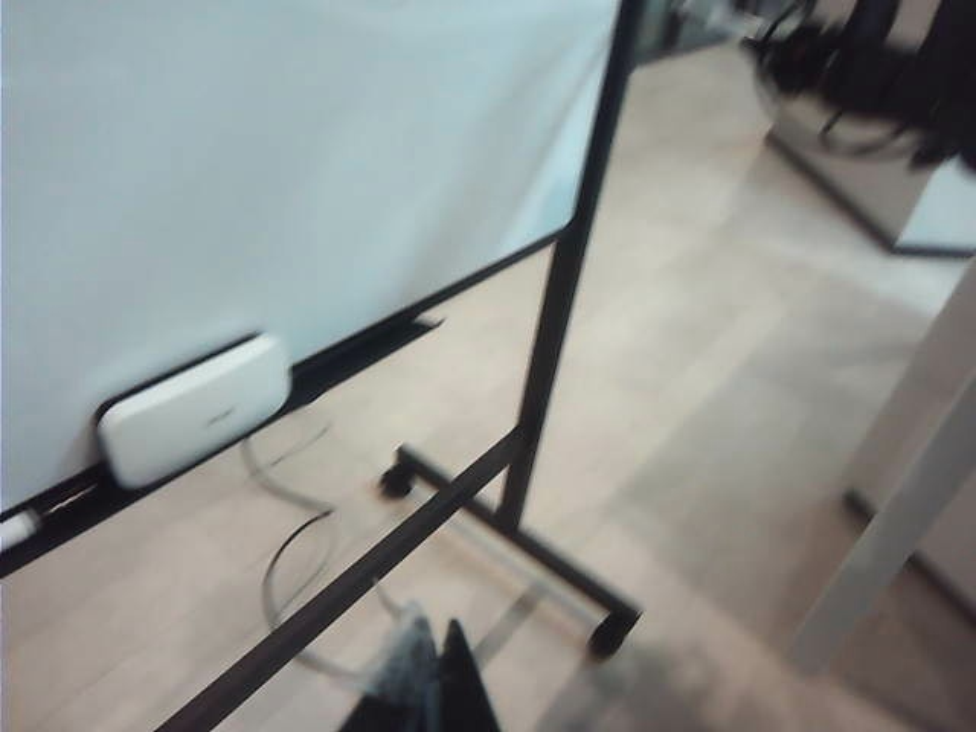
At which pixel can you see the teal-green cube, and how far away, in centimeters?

Not in this picture.

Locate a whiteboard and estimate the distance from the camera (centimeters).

column 275, row 154, 44.7 centimeters

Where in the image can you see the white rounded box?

column 194, row 406

